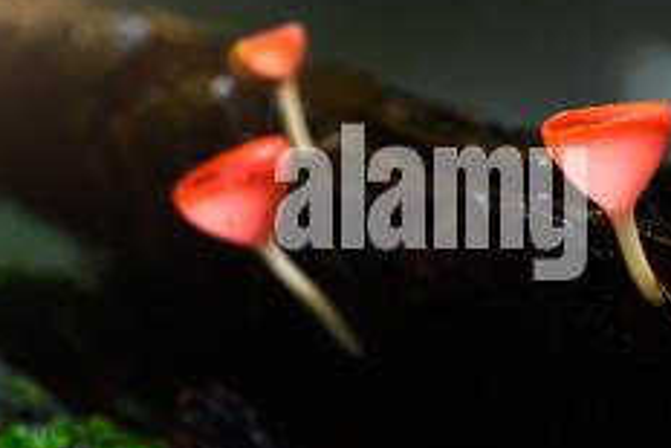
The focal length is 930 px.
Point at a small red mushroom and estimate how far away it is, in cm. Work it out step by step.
Location: (253, 218)
Opposite edges: (212, 160), (354, 354)
Apparent size = sqrt((354 - 212)**2 + (354 - 160)**2) = 240 px
Physical size ~ 4.2 cm
Distance from the camera = focal length * physical size / apparent size = 930 * 4.2 / 240 = 16.3 cm
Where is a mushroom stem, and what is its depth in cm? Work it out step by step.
Location: (310, 296)
Opposite edges: (261, 244), (362, 354)
Apparent size = sqrt((362 - 261)**2 + (354 - 244)**2) = 149 px
Physical size ~ 3.0 cm
Distance from the camera = focal length * physical size / apparent size = 930 * 3.0 / 149 = 18.7 cm
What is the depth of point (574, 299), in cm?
16.2
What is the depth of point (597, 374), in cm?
16.5
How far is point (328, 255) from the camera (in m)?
0.20
